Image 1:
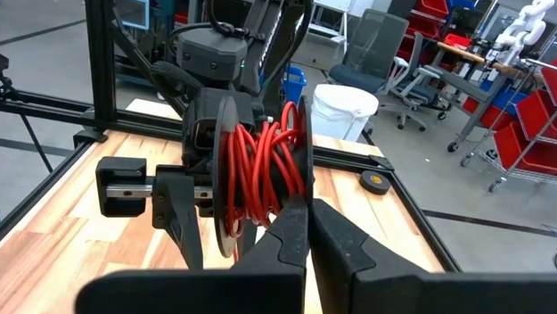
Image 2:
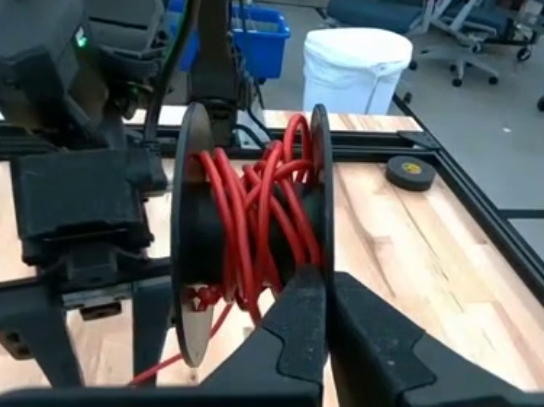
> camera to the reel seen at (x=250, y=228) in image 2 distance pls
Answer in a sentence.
The distance between the lens and the reel seen at (x=250, y=228) in image 2 is 0.12 m.
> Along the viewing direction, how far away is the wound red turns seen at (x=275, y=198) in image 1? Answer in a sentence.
The depth of the wound red turns seen at (x=275, y=198) in image 1 is 0.13 m.
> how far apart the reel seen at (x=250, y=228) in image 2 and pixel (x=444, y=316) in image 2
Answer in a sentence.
The distance of the reel seen at (x=250, y=228) in image 2 from pixel (x=444, y=316) in image 2 is about 0.46 m.
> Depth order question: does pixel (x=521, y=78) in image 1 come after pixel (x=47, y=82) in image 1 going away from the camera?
Yep.
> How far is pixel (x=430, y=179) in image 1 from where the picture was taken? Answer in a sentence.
Along the camera's viewing axis, pixel (x=430, y=179) in image 1 is 2.56 m out.
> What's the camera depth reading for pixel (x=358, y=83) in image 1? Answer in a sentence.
Along the camera's viewing axis, pixel (x=358, y=83) in image 1 is 2.70 m out.
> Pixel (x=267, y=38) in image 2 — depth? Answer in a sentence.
In camera coordinates, pixel (x=267, y=38) in image 2 has a depth of 2.01 m.
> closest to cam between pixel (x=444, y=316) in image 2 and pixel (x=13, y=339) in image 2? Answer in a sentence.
When pixel (x=444, y=316) in image 2 and pixel (x=13, y=339) in image 2 are compared by distance to the camera, the closer is pixel (x=13, y=339) in image 2.
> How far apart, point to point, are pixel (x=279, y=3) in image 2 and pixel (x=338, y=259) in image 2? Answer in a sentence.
A string stretched from pixel (x=279, y=3) in image 2 to pixel (x=338, y=259) in image 2 would measure 4.62 m.
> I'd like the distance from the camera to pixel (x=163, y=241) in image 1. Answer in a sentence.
The camera is separated from pixel (x=163, y=241) in image 1 by 0.45 m.
